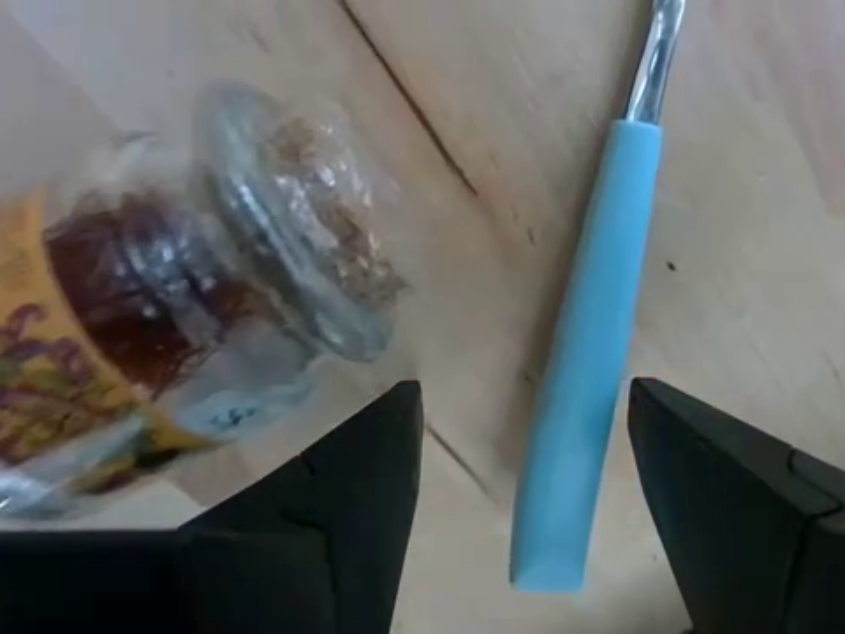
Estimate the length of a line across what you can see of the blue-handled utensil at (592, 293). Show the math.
Physical size: about 1.2 cm
Edges: (567, 288), (636, 302)
Apparent size = sqrt((636 - 567)^2 + (302 - 288)^2) = 70 px
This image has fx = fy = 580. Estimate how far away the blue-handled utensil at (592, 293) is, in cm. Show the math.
Depth = focal length * physical size / apparent size = 580 * 1.2 / 70 = 9.9 cm
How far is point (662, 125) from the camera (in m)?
0.10
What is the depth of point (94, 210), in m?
0.07
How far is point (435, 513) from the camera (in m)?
0.13
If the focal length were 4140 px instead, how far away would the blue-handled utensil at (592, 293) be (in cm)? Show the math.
Depth = focal length * physical size / apparent size = 4140 * 1.2 / 70 = 71.0 cm
